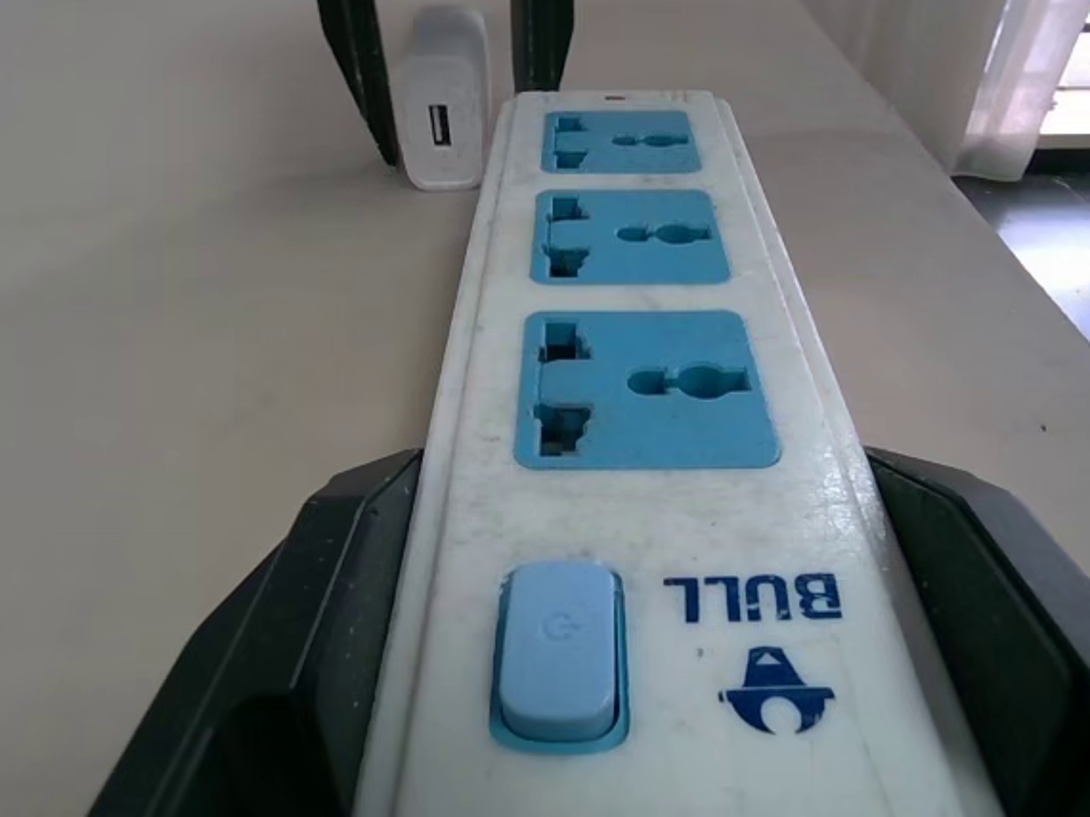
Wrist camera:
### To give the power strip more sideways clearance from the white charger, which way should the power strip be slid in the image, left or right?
right

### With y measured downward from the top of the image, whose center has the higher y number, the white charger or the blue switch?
the blue switch

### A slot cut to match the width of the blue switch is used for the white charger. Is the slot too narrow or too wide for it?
too narrow

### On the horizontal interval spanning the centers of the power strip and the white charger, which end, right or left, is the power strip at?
right

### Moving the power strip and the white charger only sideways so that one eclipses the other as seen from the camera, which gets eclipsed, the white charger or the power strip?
the white charger

